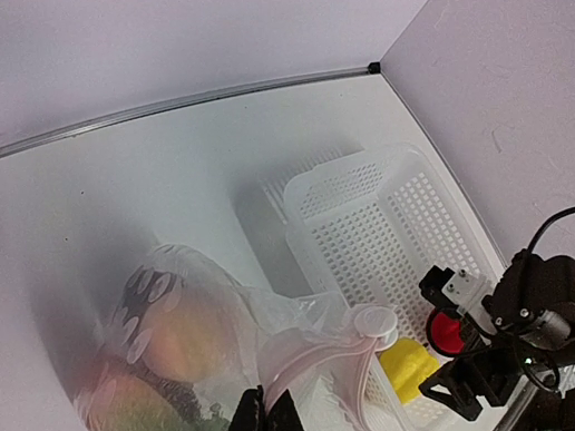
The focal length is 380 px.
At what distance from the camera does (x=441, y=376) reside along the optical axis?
1.005ft

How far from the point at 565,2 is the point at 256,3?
51.5cm

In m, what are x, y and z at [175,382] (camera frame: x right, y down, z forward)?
(-0.120, 0.183, 0.373)

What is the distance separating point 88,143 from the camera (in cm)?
45.7

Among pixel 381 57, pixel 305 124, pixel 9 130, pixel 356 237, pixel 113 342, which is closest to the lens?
pixel 113 342

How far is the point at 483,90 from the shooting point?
0.640 meters

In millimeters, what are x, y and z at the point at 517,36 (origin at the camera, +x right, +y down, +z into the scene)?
(418, -317, 542)

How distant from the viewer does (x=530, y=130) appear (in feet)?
1.934

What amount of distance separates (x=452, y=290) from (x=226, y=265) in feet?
0.881

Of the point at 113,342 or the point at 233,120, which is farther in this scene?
the point at 233,120

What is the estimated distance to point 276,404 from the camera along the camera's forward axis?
0.083 metres

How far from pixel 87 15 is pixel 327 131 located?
0.420 metres

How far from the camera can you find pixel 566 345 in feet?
0.715

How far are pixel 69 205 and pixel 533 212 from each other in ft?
2.553

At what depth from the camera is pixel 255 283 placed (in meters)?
0.470

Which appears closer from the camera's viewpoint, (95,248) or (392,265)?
(95,248)

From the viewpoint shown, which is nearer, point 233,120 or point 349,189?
point 349,189

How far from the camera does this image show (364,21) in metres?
0.628

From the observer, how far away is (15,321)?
0.334 m

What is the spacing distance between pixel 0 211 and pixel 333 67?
2.120 feet

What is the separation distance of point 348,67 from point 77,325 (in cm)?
69.1

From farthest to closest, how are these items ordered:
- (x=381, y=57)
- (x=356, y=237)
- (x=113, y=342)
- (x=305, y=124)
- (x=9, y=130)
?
(x=381, y=57) > (x=305, y=124) > (x=356, y=237) > (x=9, y=130) > (x=113, y=342)

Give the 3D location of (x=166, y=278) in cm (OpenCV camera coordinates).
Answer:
(-13.7, 7.3, 41.2)
